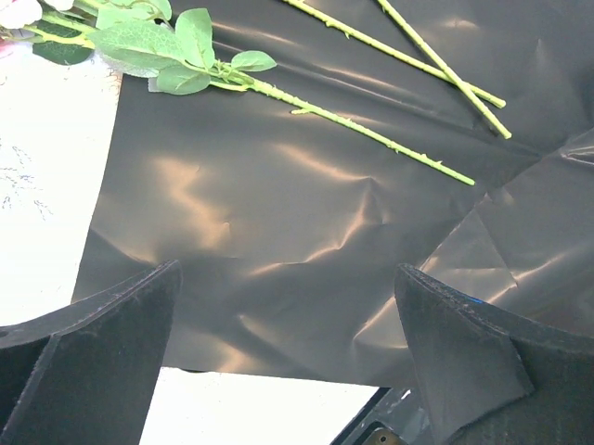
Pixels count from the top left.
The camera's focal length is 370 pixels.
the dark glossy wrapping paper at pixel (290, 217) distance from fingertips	6.3 inches
